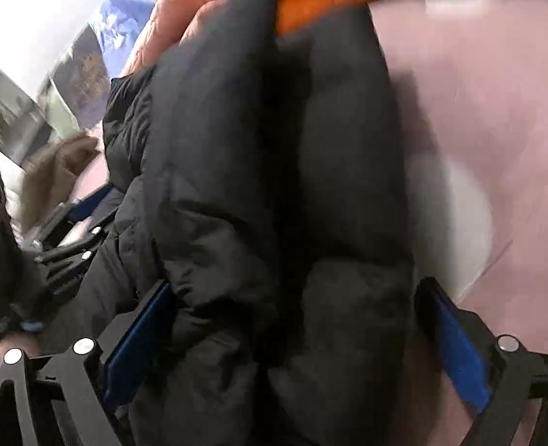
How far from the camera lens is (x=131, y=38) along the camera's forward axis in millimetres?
949

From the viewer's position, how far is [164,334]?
0.100m

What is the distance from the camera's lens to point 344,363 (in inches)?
3.14

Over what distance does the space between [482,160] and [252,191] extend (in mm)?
94

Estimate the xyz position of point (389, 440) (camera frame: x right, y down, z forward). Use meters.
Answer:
(0.041, 0.084, 0.086)

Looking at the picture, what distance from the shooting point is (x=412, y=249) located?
112 mm

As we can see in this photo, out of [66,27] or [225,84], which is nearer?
[225,84]

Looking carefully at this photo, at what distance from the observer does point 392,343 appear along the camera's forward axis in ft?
0.265

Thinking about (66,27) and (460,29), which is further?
(66,27)

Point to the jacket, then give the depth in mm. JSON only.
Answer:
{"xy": [264, 198], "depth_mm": 94}

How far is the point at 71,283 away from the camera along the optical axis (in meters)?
0.155

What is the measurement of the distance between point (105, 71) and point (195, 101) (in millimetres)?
1401

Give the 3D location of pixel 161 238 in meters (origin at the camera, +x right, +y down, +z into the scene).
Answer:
(-0.040, 0.006, 0.101)

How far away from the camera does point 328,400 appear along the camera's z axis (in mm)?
77

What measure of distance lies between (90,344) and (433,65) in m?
0.197

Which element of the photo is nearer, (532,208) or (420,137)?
(532,208)

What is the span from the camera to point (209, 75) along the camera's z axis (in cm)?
9.6

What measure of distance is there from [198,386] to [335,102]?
10.6cm
